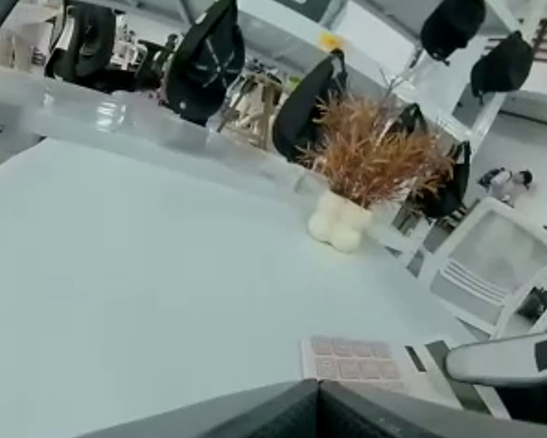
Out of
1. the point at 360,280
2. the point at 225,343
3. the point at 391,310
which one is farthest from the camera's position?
the point at 360,280

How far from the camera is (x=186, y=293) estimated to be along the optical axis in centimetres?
22.4

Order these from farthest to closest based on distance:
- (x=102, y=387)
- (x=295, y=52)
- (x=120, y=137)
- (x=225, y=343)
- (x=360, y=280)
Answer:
(x=295, y=52)
(x=120, y=137)
(x=360, y=280)
(x=225, y=343)
(x=102, y=387)

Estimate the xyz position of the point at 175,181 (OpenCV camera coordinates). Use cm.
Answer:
(-15.8, -6.2, 44.7)

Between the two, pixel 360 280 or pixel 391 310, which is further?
pixel 360 280

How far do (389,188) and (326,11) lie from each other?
1.683 feet

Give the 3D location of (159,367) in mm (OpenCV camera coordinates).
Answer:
(-73, 89, 154)

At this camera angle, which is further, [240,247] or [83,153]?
[83,153]

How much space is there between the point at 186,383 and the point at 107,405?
0.155 ft

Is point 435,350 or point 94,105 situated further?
point 94,105

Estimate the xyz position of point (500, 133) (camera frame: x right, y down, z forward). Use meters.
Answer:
(3.671, -1.527, 3.667)

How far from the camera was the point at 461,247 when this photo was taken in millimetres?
917

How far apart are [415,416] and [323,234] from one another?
1.210 ft

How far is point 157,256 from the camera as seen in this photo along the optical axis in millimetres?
254

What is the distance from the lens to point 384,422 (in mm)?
66

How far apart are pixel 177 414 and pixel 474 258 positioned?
1.16 m

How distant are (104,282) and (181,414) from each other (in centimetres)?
15.8

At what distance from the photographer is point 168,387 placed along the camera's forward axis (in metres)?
0.14

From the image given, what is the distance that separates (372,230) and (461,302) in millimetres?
535

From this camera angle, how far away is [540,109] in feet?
9.60

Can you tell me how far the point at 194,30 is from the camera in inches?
19.41

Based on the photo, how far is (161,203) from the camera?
356mm

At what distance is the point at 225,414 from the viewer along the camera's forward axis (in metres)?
0.08
